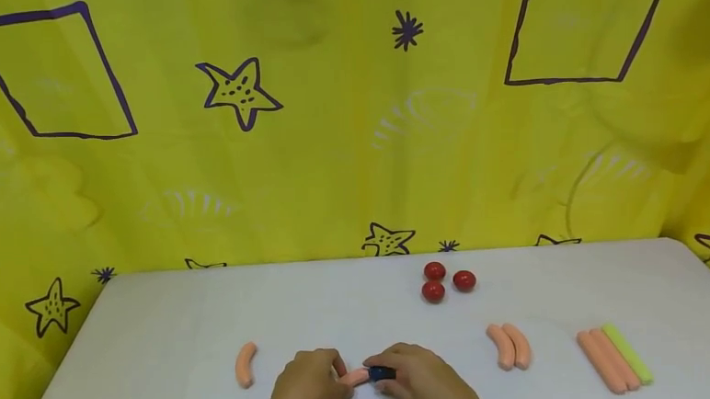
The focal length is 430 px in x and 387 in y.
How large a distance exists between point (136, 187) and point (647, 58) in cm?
69.4

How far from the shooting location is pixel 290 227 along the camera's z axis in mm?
708

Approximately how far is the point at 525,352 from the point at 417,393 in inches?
7.28

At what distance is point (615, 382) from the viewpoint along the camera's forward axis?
1.826 ft

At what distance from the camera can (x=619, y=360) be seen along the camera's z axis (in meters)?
0.576

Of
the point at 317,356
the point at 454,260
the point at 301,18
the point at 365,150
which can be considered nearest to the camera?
the point at 301,18

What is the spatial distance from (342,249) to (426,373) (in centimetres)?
30.0

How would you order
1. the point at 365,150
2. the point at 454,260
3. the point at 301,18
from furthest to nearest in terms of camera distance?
the point at 454,260
the point at 365,150
the point at 301,18

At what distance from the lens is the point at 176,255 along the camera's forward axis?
0.744m

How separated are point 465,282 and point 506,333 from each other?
0.106 m

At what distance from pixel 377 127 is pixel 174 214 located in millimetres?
353

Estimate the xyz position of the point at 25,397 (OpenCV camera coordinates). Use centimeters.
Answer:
(-45.2, 30.2, 56.1)

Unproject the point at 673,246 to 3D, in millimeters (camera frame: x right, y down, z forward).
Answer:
(508, 83, 749)

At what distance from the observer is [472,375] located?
0.575 m

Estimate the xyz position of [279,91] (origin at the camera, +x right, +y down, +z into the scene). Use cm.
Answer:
(-9.3, -14.8, 52.6)

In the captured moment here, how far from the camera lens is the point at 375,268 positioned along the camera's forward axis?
2.457ft

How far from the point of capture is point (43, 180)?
591 mm

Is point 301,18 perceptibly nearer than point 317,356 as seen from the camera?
Yes

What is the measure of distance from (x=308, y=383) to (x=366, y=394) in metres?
0.125

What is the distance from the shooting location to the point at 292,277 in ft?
2.449

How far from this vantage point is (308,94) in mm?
535

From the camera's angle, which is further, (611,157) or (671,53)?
(611,157)

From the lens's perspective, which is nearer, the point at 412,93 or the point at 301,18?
the point at 301,18
